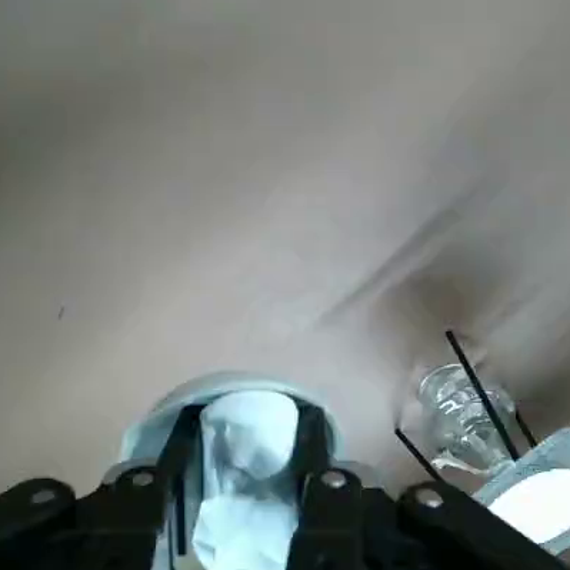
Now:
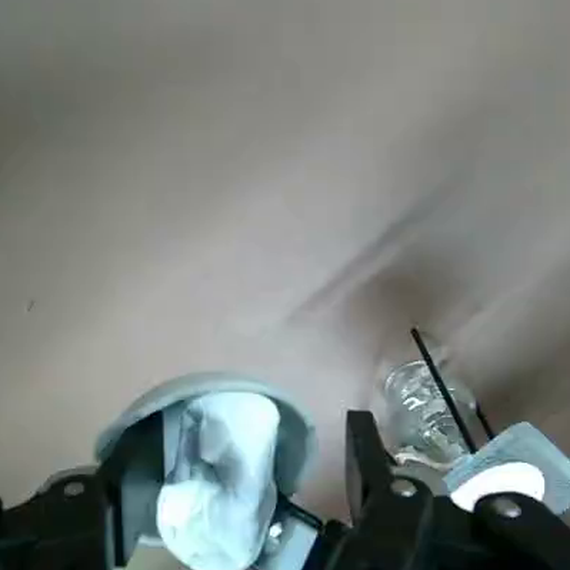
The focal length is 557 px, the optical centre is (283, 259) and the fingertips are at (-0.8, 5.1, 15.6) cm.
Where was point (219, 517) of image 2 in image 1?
[259, 525]
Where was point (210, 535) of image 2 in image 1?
[253, 544]
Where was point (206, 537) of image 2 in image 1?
[249, 548]
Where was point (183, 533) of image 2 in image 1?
[222, 545]
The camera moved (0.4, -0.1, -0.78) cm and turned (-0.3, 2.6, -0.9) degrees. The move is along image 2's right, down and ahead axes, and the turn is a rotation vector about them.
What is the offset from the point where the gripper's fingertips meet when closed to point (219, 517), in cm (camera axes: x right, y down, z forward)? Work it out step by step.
In image 1: (259, 525)
Lens distortion: small, but the point shifts too little to triangulate reliably
Depth by eye ≈ 15.1 cm
Right of the camera = (x - centre x) · depth / focal length = (219 - 283) · 15.1 / 557 = -1.7 cm
Down from the camera = (y - centre y) · depth / focal length = (517 - 259) · 15.1 / 557 = 7.0 cm
Offset = (right, down, depth) - fingertips = (-1.7, 7.0, 15.1) - (-0.8, 5.1, 15.6) = (-0.9, 1.9, -0.5) cm
Between the fingers? no
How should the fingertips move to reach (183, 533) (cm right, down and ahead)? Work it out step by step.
In image 1: (222, 545)
Lens distortion: small
With the camera's turn undone = (222, 545) rotated by (0.3, -2.6, 0.9) degrees = (192, 542)
Shift in x = 192 - 183 = 9 px, too small to triangulate
Depth by eye ≈ 14.9 cm
Right of the camera = (x - centre x) · depth / focal length = (183 - 283) · 14.9 / 557 = -2.7 cm
Down from the camera = (y - centre y) · depth / focal length = (533 - 259) · 14.9 / 557 = 7.3 cm
Offset = (right, down, depth) - fingertips = (-2.7, 7.3, 14.9) - (-0.8, 5.1, 15.6) = (-1.9, 2.2, -0.7) cm
Between the fingers? no
